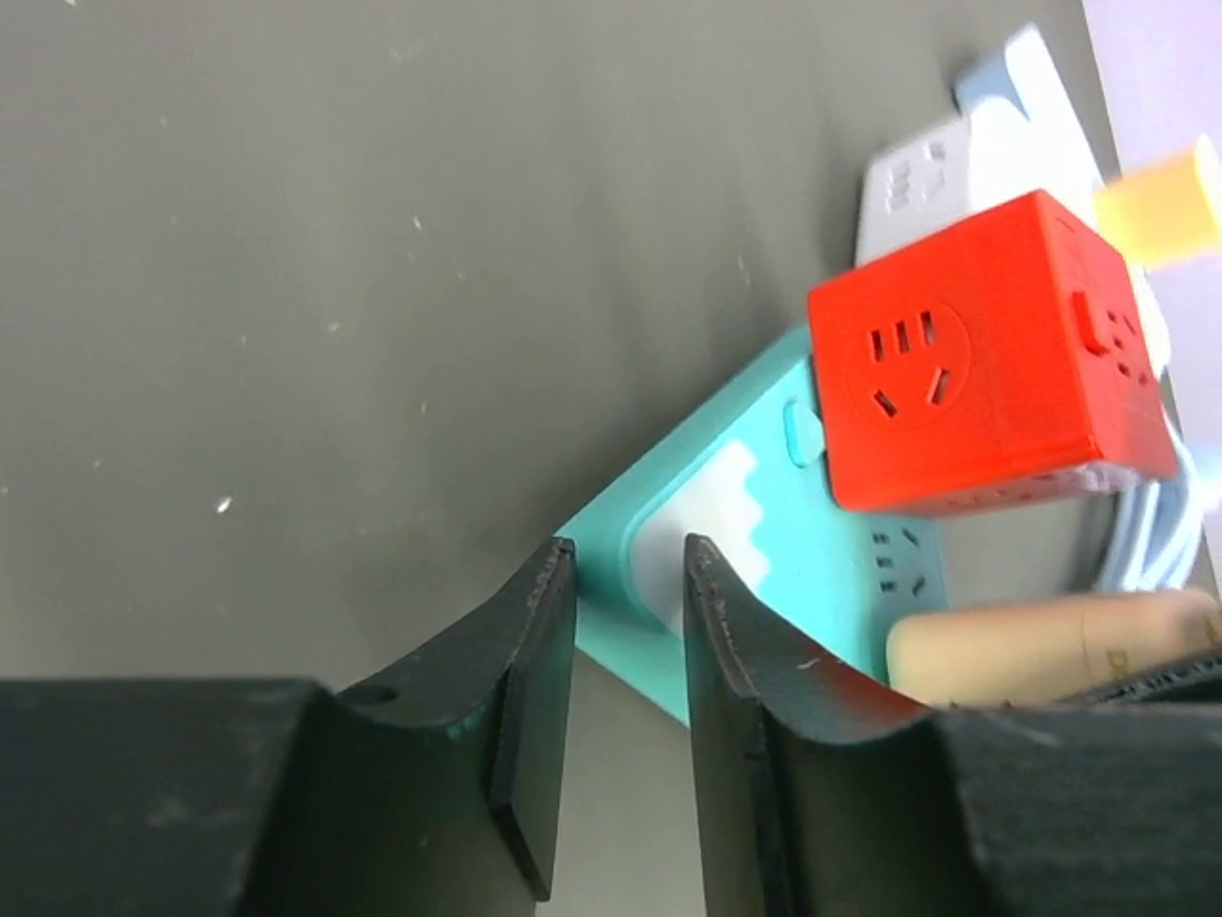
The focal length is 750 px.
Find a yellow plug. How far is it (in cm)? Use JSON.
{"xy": [1159, 214], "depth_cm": 32.9}
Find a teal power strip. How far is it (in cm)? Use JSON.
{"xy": [842, 574], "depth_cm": 17.9}
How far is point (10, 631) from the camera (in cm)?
12.7
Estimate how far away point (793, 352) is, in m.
0.192
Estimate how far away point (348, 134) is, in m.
0.173
